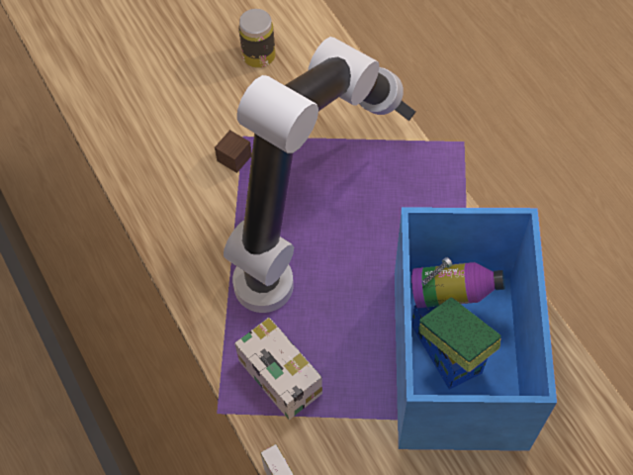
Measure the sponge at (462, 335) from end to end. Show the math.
True span ≈ 10.7 cm
Opposite edges: (432, 311), (488, 356)
Apparent span = √((488 − 432)² + (356 − 311)²) = 72 px
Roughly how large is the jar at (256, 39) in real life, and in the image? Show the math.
True span ≈ 10.9 cm
Opposite edges: (253, 9), (260, 66)
Apparent span = √((260 − 253)² + (66 − 9)²) = 57 px
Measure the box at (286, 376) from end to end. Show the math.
True span ≈ 14.4 cm
Opposite edges: (249, 332), (309, 403)
Apparent span = √((309 − 249)² + (403 − 332)²) = 93 px
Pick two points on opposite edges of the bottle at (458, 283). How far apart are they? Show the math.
True span ≈ 5.9 cm
Opposite edges: (456, 264), (460, 303)
Apparent span = √((460 − 456)² + (303 − 264)²) = 39 px
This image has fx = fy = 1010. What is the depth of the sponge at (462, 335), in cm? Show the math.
Distance = focal length × true span ÷ apparent span = 1010 × 10.7 ÷ 72 = 150.1 cm
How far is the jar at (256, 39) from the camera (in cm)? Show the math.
Distance = focal length × true span ÷ apparent span = 1010 × 10.9 ÷ 57 = 193.1 cm
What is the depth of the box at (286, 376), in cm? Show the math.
Distance = focal length × true span ÷ apparent span = 1010 × 14.4 ÷ 93 = 156.4 cm
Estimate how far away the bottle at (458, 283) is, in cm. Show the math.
Distance = focal length × true span ÷ apparent span = 1010 × 5.9 ÷ 39 = 152.8 cm
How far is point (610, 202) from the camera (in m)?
2.446
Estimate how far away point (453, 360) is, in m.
1.534
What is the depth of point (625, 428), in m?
1.561
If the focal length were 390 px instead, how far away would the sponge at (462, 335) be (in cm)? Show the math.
Distance = focal length × true span ÷ apparent span = 390 × 10.7 ÷ 72 = 58.0 cm
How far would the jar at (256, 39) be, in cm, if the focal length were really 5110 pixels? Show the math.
Distance = focal length × true span ÷ apparent span = 5110 × 10.9 ÷ 57 = 977.2 cm
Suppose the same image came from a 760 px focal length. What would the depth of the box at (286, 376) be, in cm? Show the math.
Distance = focal length × true span ÷ apparent span = 760 × 14.4 ÷ 93 = 117.7 cm
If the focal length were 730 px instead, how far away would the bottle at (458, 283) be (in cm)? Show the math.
Distance = focal length × true span ÷ apparent span = 730 × 5.9 ÷ 39 = 110.4 cm
